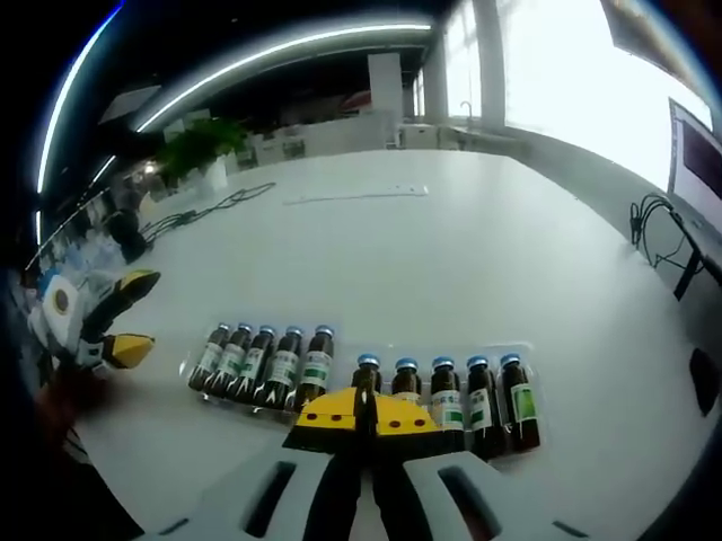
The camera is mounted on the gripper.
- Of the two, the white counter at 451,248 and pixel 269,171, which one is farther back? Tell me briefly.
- Pixel 269,171 sits farther back.
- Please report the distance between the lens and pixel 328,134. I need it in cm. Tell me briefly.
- The camera is 111.0 cm from pixel 328,134.
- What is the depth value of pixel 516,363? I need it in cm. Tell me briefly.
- About 13.6 cm.
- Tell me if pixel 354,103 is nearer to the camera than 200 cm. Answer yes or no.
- No
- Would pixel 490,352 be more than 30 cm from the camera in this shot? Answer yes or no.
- No
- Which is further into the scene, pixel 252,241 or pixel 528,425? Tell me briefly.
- pixel 252,241
